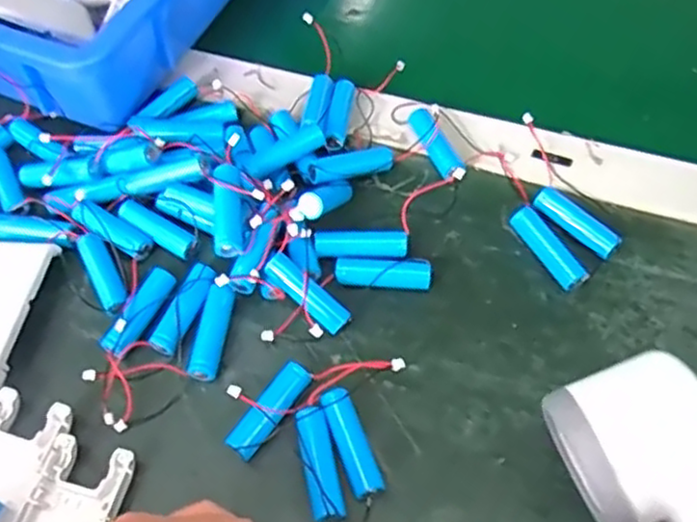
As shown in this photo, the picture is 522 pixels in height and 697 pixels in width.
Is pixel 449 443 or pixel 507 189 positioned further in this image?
pixel 507 189

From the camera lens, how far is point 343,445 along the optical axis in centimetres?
31.9

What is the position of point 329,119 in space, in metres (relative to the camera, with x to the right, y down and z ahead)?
(-0.012, -0.084, 0.416)

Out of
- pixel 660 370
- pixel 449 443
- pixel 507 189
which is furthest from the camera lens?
pixel 507 189

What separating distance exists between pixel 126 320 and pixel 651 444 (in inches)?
9.65

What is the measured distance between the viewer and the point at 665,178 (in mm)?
409

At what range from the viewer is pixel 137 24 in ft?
1.273

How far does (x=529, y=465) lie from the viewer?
12.88 inches

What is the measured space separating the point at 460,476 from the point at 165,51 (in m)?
0.305

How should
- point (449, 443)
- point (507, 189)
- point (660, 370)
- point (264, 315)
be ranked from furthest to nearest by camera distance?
point (507, 189) → point (264, 315) → point (449, 443) → point (660, 370)

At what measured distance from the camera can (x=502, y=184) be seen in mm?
412

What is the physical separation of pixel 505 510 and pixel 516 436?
0.115 feet

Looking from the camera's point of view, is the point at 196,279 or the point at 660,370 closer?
the point at 660,370

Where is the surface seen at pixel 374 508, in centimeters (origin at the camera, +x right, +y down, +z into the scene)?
(1.2, 11.2, 31.8)

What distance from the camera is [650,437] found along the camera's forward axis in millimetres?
263

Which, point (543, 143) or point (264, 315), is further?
point (543, 143)

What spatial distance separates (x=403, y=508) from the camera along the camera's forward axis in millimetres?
318

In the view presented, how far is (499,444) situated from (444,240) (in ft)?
0.384

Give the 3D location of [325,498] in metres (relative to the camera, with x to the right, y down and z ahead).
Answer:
(-0.010, 0.105, 0.309)

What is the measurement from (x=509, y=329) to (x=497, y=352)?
0.015 metres

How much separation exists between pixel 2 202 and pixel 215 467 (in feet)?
0.657

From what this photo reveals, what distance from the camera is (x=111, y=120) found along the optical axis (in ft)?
1.363

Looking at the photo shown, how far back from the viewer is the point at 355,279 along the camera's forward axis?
371mm
